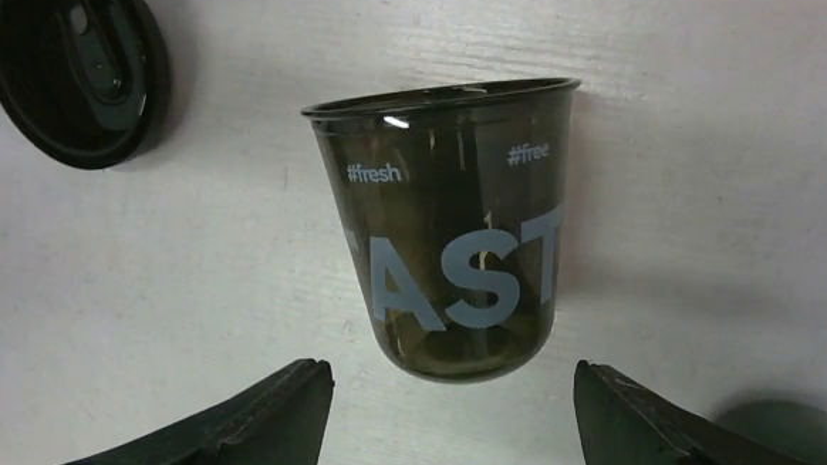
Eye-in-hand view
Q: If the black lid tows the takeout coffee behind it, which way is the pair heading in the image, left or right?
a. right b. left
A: b
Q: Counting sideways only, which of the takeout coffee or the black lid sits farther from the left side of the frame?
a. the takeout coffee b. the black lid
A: a
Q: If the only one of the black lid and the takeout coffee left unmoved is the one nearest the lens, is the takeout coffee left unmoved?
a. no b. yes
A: b
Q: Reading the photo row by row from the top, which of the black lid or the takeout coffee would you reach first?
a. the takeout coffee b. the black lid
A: b
